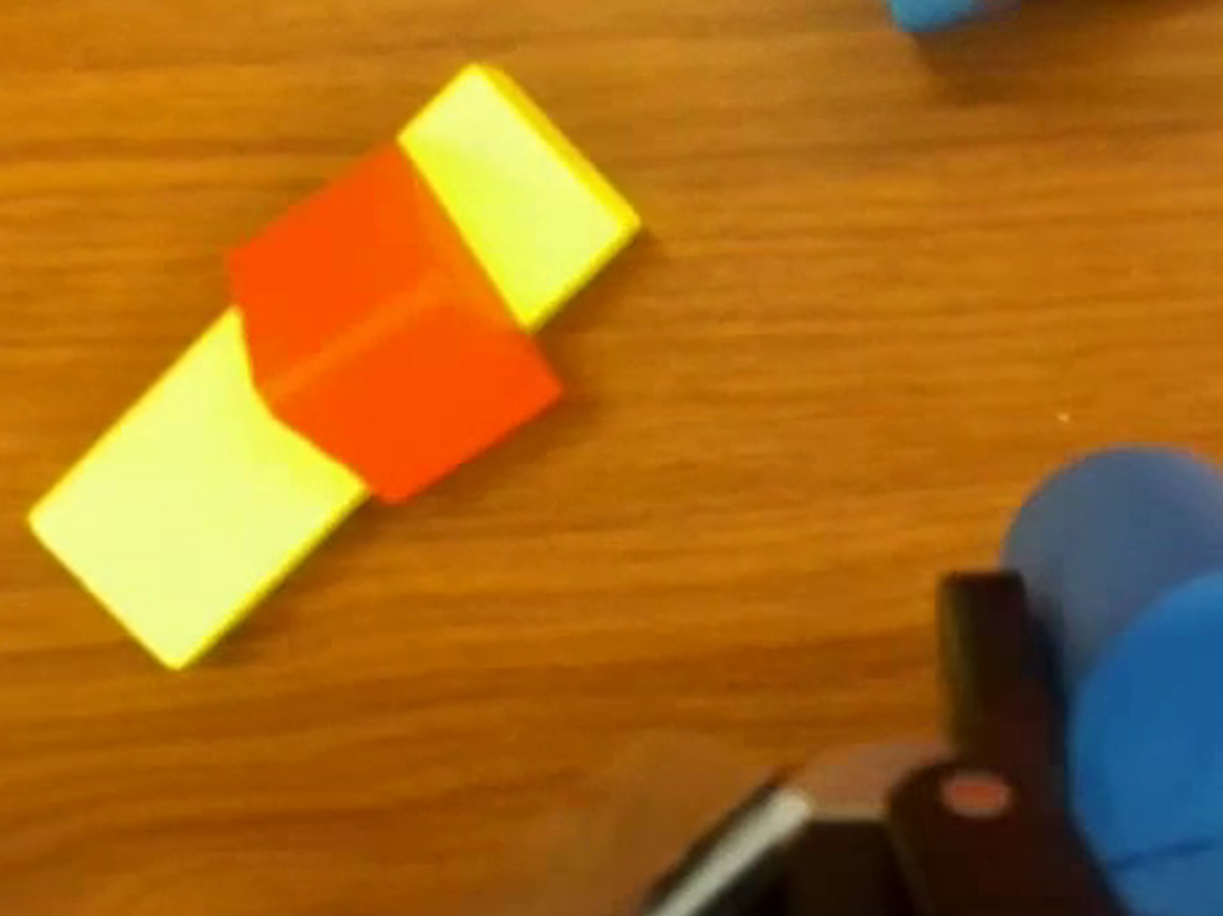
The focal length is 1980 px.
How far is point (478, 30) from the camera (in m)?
0.28
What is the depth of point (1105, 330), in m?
0.28
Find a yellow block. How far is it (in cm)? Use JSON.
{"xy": [203, 494], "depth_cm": 27.6}
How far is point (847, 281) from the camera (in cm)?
27.9
